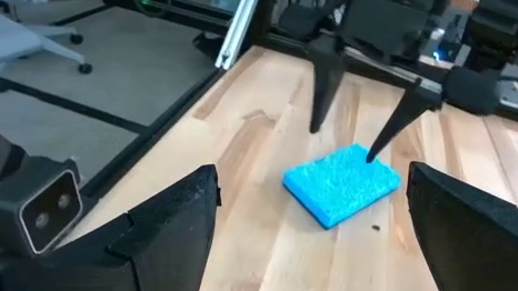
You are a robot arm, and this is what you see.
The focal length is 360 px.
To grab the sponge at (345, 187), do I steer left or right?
right
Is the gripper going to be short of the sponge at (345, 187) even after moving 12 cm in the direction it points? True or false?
true
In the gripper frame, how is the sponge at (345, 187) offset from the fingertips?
right 4.3 cm / down 11.3 cm / forward 19.5 cm
